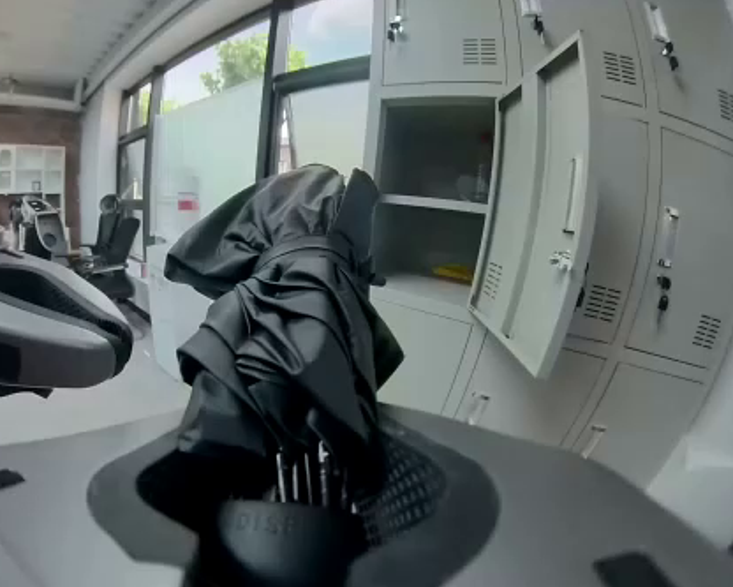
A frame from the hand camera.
which nearer the spot at pixel column 138, row 108 or the spot at pixel column 517, row 159 - The spot at pixel column 517, row 159.
which nearer the spot at pixel column 434, row 323 or the spot at pixel column 242, row 182 - The spot at pixel column 434, row 323.
which nearer the spot at pixel column 104, row 73 or the spot at pixel column 117, row 39 - The spot at pixel column 117, row 39.
the spot at pixel column 133, row 221 z-depth - 1.39 metres.
spatial distance the spot at pixel column 104, row 73 to the spot at pixel column 117, row 39 - 0.52 metres.
